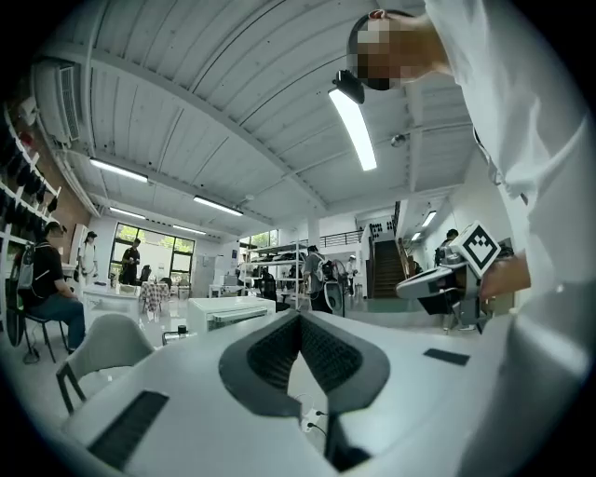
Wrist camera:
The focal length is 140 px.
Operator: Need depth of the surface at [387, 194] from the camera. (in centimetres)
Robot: 283.8 centimetres
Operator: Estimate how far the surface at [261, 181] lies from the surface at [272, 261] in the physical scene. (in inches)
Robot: 79.3 inches
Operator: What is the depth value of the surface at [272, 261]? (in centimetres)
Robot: 366.6 centimetres
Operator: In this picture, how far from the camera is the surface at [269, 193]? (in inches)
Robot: 125.0 inches
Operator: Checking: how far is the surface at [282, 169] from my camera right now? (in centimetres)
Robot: 218.0 centimetres
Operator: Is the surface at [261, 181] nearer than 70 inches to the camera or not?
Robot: no
